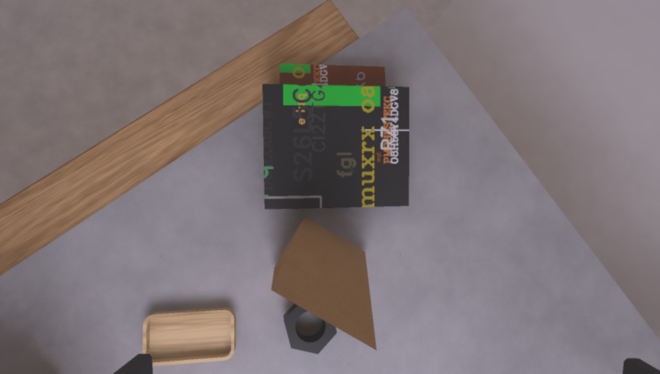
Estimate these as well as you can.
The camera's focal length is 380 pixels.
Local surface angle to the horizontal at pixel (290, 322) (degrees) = 0
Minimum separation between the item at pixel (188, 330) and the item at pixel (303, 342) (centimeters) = 4
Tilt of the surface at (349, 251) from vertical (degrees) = 20
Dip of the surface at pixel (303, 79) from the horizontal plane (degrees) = 0
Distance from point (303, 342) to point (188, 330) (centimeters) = 9
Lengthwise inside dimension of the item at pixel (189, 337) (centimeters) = 6
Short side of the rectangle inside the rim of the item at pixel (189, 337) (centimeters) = 3
